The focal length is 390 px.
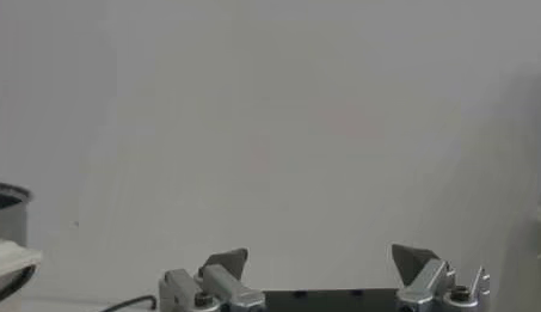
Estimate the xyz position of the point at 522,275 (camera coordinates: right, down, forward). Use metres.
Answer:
(0.384, 0.182, 0.554)

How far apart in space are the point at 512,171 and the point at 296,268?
1.172 feet

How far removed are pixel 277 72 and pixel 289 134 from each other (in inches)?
3.58

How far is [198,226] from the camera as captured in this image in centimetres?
61.8

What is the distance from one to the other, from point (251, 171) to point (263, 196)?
0.042 meters

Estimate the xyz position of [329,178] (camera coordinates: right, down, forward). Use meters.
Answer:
(0.088, 0.034, 0.580)

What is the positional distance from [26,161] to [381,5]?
0.578m

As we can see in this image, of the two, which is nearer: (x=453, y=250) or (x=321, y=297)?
(x=321, y=297)

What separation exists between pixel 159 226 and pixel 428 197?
0.412 metres

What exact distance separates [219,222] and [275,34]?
29.3 centimetres

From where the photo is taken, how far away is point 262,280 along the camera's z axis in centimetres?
61.8

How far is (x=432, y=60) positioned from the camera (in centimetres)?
54.9

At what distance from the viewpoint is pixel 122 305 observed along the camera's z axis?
25.69 inches

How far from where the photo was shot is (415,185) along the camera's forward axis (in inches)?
22.26

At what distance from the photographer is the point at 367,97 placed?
56.3cm

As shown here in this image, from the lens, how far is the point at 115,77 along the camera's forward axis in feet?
1.983

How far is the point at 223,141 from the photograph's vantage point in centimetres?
59.3

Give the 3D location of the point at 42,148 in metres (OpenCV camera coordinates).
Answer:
(-0.343, -0.010, 0.629)

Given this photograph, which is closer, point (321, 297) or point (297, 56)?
point (321, 297)

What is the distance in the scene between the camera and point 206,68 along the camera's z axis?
0.586m
